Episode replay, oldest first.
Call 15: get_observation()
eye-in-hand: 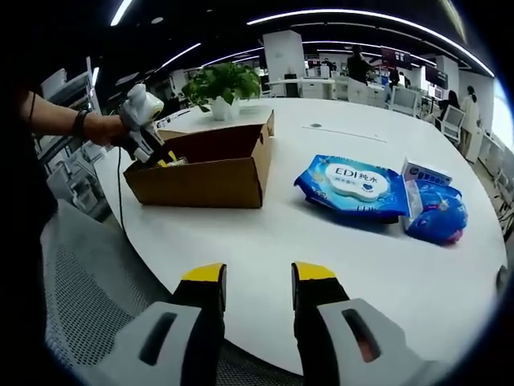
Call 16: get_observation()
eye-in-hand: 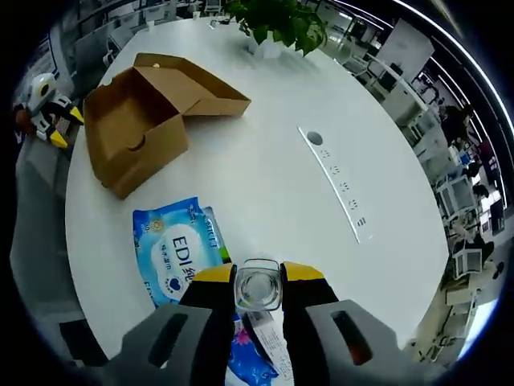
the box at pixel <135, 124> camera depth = 282 millimetres
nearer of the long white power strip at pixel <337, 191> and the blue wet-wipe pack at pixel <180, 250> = the blue wet-wipe pack
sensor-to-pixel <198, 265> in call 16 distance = 186 millimetres
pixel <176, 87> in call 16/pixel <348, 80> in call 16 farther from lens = pixel <348, 80> in call 16
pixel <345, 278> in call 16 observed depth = 248 millimetres
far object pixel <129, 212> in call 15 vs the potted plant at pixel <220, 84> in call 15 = the potted plant at pixel <220, 84> in call 15
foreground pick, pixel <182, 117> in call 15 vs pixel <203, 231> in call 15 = pixel <203, 231> in call 15
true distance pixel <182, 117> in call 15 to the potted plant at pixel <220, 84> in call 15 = 731 millimetres
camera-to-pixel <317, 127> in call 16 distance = 381 millimetres
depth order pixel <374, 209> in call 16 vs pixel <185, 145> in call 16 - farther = pixel <374, 209> in call 16
